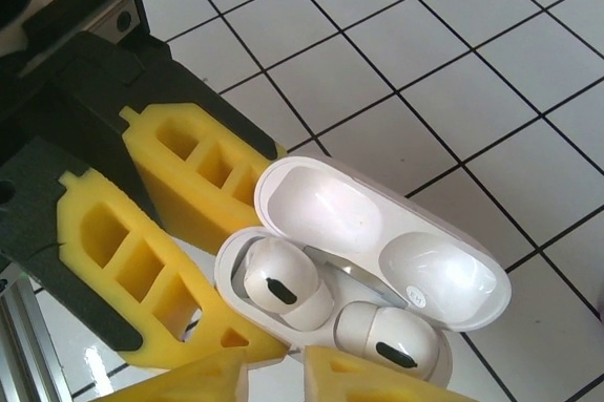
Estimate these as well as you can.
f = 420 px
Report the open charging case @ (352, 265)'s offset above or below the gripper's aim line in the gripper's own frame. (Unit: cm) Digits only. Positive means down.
-2.0
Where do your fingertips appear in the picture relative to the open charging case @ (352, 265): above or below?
below
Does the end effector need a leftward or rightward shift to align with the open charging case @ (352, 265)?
right
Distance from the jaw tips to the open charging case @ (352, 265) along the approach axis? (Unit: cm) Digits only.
1.1
